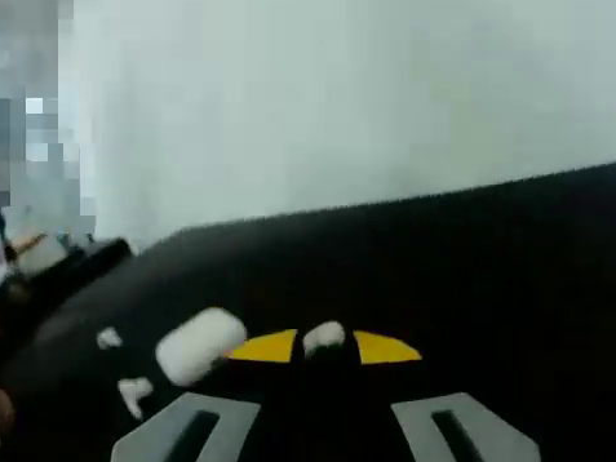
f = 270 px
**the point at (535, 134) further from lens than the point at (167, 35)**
No

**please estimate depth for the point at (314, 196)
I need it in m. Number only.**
0.376

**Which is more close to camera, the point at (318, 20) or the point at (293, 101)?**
point at (318, 20)

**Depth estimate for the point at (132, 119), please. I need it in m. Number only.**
0.544

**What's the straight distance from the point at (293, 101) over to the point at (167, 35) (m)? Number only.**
0.330

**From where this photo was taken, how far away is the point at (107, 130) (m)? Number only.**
0.652

